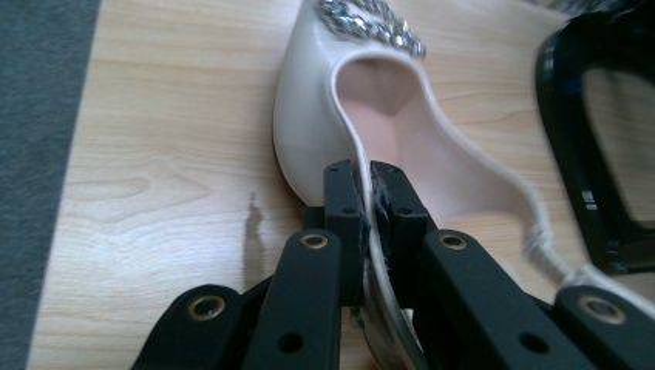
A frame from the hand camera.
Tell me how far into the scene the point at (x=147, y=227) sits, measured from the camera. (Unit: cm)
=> 13.9 centimetres.
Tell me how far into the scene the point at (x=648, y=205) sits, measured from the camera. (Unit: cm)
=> 26.0 centimetres.
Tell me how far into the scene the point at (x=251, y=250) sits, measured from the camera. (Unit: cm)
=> 14.9 centimetres.
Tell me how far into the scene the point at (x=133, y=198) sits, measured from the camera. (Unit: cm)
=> 14.1 centimetres.
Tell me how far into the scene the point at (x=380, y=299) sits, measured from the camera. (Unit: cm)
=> 8.2 centimetres.
